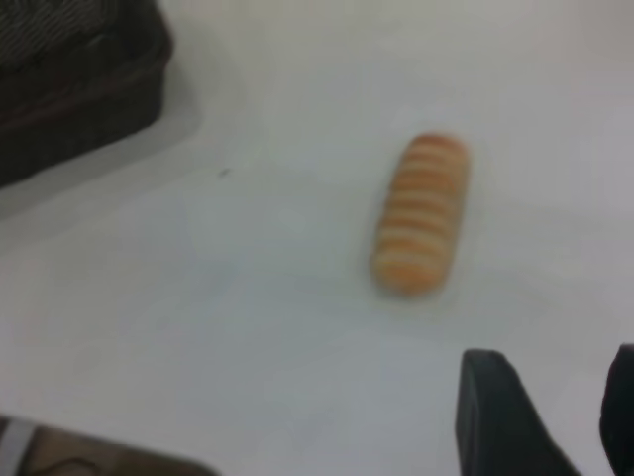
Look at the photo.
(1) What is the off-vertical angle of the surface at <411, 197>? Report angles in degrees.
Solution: 78
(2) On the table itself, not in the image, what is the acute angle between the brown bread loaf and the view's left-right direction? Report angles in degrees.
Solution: 74
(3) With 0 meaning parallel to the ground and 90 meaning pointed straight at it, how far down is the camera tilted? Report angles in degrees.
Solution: 60
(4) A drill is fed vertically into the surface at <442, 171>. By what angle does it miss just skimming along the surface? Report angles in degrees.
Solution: 77
